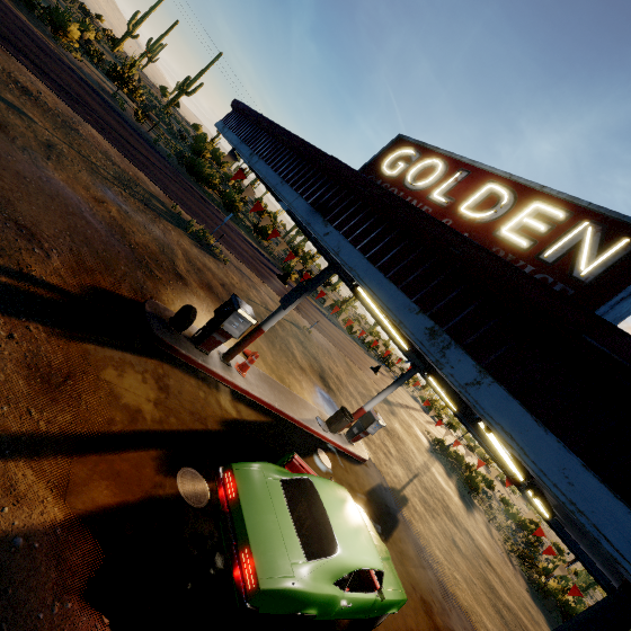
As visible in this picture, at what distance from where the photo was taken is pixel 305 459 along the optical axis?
10.3 metres

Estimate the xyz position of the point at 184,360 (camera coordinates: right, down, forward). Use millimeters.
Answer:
(-3041, 1007, 8207)

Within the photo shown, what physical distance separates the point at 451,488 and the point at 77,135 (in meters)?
30.8

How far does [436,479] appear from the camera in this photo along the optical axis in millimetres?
24978

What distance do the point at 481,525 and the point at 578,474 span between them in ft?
105

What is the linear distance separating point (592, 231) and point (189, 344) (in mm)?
7755

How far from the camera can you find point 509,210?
5.21 meters

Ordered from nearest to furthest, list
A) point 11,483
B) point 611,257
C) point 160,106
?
point 11,483, point 611,257, point 160,106

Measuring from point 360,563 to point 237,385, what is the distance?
501 cm

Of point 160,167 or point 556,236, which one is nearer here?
point 556,236

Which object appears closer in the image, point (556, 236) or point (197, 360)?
point (556, 236)

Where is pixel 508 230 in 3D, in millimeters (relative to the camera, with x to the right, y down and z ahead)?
(2641, -1183, 5048)

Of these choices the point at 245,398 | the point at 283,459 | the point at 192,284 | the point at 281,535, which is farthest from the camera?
the point at 192,284

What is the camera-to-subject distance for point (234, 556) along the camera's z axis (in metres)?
4.69

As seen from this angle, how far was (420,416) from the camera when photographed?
151 feet

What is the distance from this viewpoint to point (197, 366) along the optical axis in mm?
8485

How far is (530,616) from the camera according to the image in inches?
811

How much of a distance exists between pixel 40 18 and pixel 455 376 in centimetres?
2983

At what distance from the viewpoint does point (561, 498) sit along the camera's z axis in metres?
1.75

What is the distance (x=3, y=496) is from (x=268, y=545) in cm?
306

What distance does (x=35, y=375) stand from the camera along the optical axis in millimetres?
4720

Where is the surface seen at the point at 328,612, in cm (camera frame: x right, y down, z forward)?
(17, 423, 536)

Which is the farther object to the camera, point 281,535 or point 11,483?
point 281,535
